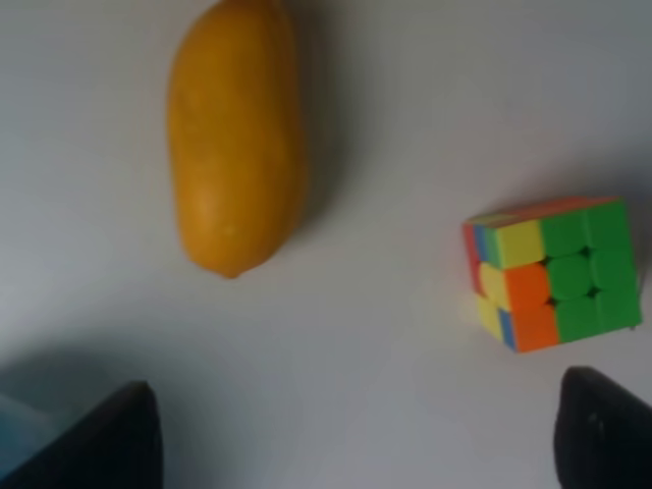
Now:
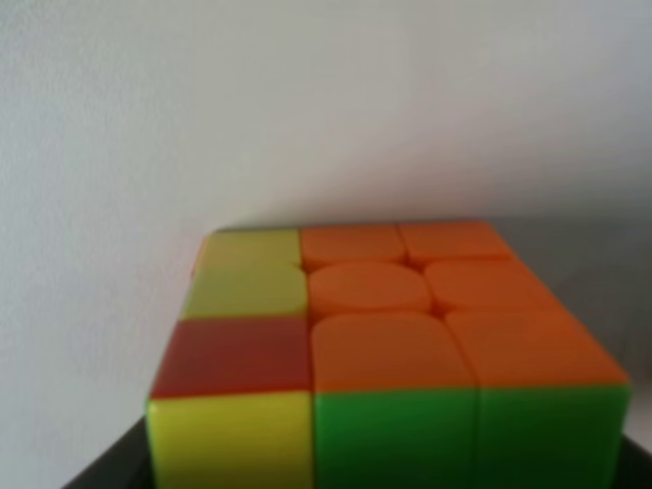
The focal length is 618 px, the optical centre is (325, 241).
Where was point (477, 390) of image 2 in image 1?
[581, 209]
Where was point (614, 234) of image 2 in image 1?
[620, 190]
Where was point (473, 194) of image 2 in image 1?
[560, 185]
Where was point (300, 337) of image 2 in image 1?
[523, 217]
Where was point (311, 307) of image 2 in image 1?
[520, 216]
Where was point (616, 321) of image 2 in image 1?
[635, 226]
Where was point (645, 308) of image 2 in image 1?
[645, 218]
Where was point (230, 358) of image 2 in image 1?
[507, 222]
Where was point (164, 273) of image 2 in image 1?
[451, 239]
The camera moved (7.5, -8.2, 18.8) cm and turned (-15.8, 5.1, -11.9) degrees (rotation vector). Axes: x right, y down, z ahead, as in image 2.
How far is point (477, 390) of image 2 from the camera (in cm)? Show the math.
In image 1: (581, 209)
Lens distortion: small
Without the rotation = (581, 209) rotated by (15.8, -5.1, 11.9) degrees = (547, 86)
Shift in y = 86 − 390 = -304 px
Pixels from centre = 86 − 241 = -155 px
Depth = (focal length × move down − pixels from centre × move ahead) ÷ shift = (618 × (-8.2) − (-155) × 18.8) ÷ (-304) = (-5067.6 − (-2914)) ÷ (-304) = -2153.6 ÷ (-304) = 7.1 cm
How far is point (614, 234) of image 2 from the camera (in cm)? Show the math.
In image 1: (620, 190)
Lens distortion: small
Without the rotation = (620, 190) rotated by (15.8, -5.1, 11.9) degrees = (589, 76)
Shift in y = 76 − 234 = -158 px
Pixels from centre = 76 − 241 = -165 px
Depth = (focal length × move down − pixels from centre × move ahead) ÷ shift = (618 × (-8.2) − (-165) × 18.8) ÷ (-158) = (-5067.6 − (-3102)) ÷ (-158) = -1965.6 ÷ (-158) = 12.4 cm
